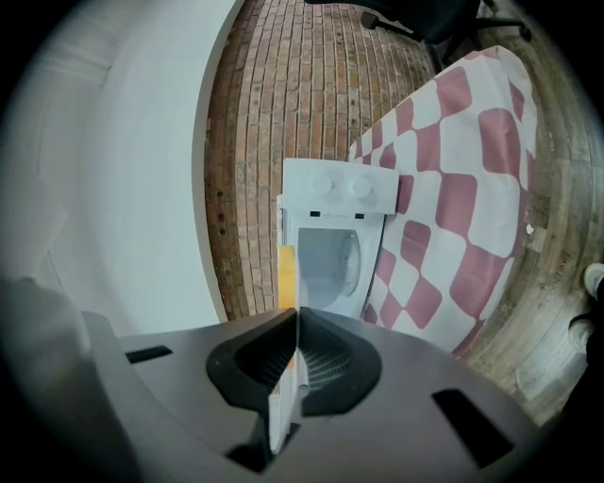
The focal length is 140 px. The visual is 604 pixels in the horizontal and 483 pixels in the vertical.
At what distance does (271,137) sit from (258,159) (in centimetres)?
12.1

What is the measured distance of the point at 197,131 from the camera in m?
0.44

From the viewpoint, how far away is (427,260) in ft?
0.64

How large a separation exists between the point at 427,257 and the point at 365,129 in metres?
0.65

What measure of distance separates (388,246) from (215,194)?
75.3cm

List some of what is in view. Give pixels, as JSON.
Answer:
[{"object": "cake", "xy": [286, 278]}, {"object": "plate", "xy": [286, 387]}]

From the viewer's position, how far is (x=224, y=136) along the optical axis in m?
0.54

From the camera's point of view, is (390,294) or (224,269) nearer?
(390,294)

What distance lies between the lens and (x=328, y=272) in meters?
0.64

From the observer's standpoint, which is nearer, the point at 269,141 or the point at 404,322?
the point at 404,322

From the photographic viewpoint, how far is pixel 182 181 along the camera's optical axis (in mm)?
475

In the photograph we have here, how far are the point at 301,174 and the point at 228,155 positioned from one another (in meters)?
0.55

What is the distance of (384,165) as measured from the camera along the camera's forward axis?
31.6cm

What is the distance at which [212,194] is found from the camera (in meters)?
0.63

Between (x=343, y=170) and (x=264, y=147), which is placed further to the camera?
(x=264, y=147)

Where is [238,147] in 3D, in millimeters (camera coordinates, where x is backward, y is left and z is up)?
(-567, 300, 434)

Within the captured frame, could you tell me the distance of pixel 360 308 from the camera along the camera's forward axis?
398 millimetres

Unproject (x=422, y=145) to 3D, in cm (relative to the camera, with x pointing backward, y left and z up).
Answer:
(-18.4, -21.6, 17.1)
